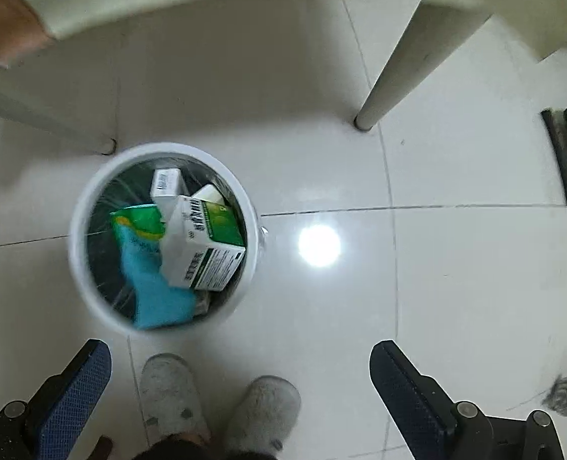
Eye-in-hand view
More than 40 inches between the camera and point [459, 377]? Nope.
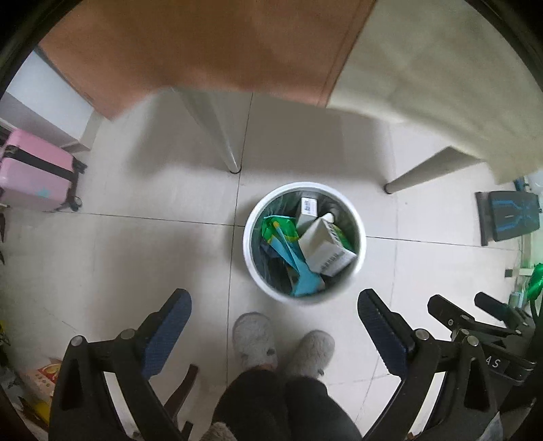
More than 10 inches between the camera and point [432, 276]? Yep.
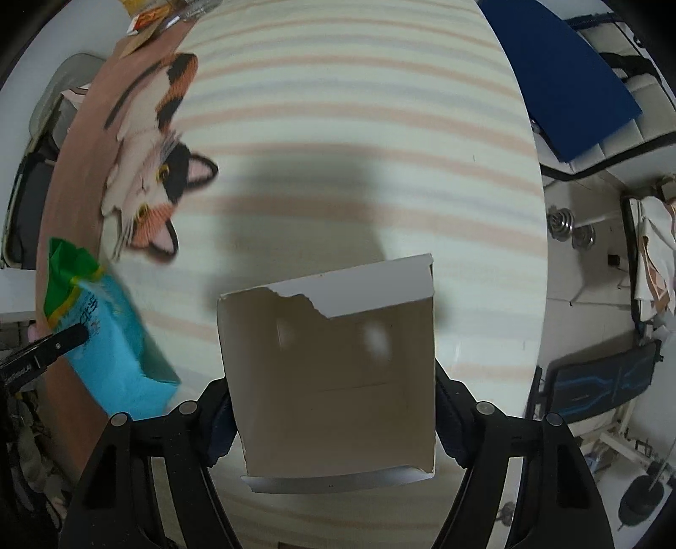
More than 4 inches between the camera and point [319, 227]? Yep.
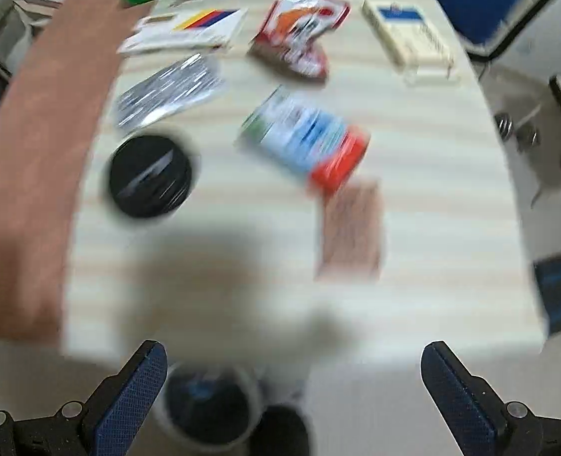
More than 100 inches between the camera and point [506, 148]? Nope.
